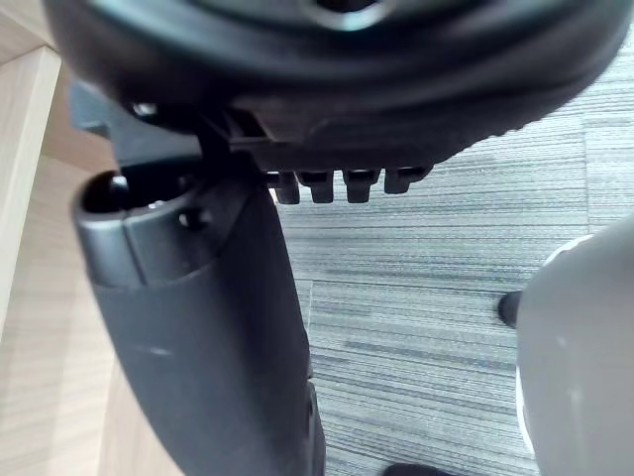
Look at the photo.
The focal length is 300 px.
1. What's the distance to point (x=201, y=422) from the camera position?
It's about 6.1 cm away.
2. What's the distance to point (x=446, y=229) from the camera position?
It's about 53.9 cm away.
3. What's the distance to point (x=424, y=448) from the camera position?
It's about 50.2 cm away.
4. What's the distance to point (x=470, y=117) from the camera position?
It's about 5.4 cm away.
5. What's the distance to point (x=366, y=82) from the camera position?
It's about 4.5 cm away.
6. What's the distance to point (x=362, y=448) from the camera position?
It's about 53.7 cm away.
